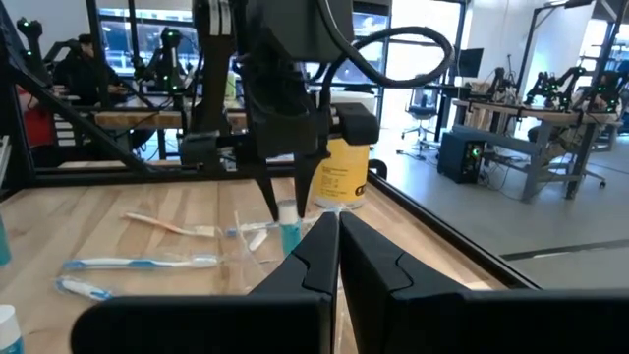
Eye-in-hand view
1. For this image, determine the depth of pixel x=459, y=123. (in cm) Just the number.
377
2. Which is closer: pixel x=406, y=120, pixel x=32, y=299?
pixel x=32, y=299
3. Depth to pixel x=492, y=190, please. (in cm) Just the number.
322
4. Compute the depth of pixel x=371, y=25 in camera coordinates. (in cm) Just the number.
466
